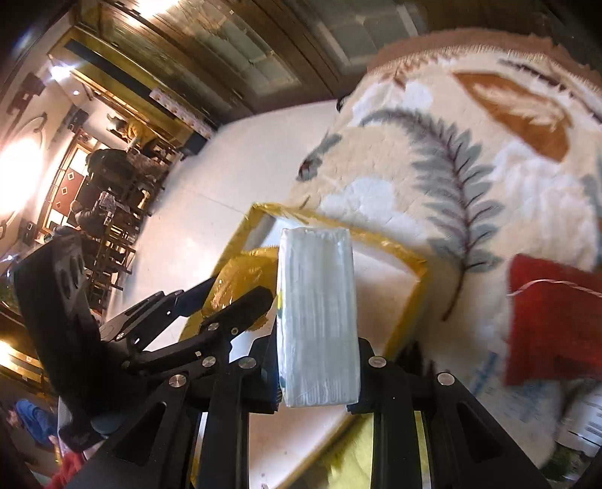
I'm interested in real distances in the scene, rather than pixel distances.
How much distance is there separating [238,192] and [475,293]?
1.247 meters

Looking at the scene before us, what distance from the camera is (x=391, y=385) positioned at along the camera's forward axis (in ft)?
0.220

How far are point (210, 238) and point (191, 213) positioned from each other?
1.635ft

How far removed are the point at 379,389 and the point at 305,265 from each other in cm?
5.3

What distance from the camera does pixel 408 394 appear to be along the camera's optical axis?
0.062m

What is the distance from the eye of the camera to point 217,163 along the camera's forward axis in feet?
5.314

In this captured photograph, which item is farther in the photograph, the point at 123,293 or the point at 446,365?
the point at 123,293

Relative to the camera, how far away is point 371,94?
239mm

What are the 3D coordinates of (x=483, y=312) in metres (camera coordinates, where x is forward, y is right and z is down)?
(0.113, 0.112, 0.034)

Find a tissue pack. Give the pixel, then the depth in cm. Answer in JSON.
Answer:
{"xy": [316, 316], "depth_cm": 7.8}

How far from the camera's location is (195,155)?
2128mm

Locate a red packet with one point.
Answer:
[553, 320]

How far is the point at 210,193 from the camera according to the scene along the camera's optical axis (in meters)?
1.442

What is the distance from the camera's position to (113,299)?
8.133 ft

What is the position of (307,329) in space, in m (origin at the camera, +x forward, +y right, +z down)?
(0.077, 0.000, 0.024)

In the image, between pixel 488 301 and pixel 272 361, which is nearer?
pixel 272 361

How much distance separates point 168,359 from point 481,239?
0.670ft

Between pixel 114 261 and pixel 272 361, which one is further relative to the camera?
pixel 114 261

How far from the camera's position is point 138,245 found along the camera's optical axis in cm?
232.8
